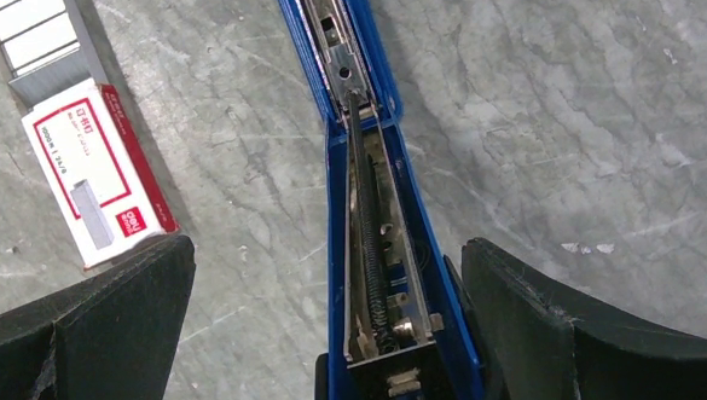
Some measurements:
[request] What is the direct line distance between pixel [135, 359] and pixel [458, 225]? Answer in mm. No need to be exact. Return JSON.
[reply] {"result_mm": 142}
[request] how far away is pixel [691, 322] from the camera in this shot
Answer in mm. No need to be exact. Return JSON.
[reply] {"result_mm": 216}
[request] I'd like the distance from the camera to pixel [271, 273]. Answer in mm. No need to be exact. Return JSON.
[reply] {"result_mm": 226}
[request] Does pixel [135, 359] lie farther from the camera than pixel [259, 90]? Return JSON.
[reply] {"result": false}
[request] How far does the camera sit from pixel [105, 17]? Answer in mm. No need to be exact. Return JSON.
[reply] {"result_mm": 219}
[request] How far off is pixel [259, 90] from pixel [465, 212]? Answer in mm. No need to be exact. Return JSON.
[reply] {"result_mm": 100}
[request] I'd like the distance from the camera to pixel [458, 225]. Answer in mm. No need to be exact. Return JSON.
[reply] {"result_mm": 218}
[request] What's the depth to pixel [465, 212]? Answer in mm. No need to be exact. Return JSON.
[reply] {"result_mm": 218}
